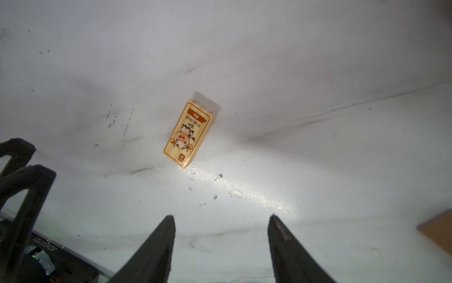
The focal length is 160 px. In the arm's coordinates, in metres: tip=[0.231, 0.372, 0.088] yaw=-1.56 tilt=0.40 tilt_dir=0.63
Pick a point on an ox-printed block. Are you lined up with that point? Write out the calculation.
Ox-printed block: pixel (189, 133)
Where the gripper would land: (236, 175)
Error right in the image ≈ -0.044 m
Error up in the image ≈ 0.042 m
Image right, in the arm's axes = (cos(yaw), sin(yaw)) = (cos(-1.56), sin(-1.56)) = (0.011, -1.000)
Image up, in the arm's axes = (-sin(yaw), cos(yaw)) = (1.000, 0.011)
Move = error right × image right + error up × image up = -0.044 × (0.011, -1.000) + 0.042 × (1.000, 0.011) = (0.042, 0.044) m
Target = tip + move = (0.231, 0.372) + (0.042, 0.044) = (0.273, 0.416) m
Distance to move = √(0.042² + 0.044²) = 0.061 m
Lined up (within 0.02 m)? 0.061 ≥ 0.02, so no
